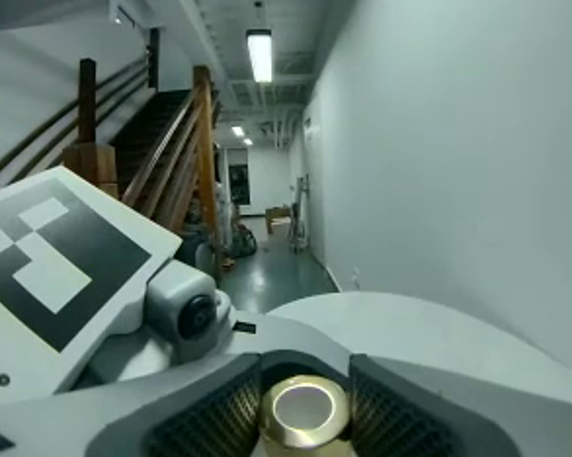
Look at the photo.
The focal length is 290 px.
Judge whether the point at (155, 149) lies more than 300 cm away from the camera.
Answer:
No
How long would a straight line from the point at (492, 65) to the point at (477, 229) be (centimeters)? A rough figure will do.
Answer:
Approximately 41 cm
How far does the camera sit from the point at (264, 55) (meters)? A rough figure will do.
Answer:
Approximately 2.42 m
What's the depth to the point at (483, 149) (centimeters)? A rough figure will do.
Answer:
Approximately 63 cm
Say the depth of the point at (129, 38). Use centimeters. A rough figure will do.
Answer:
Approximately 390 cm
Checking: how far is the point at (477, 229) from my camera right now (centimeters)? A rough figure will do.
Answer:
Approximately 68 cm
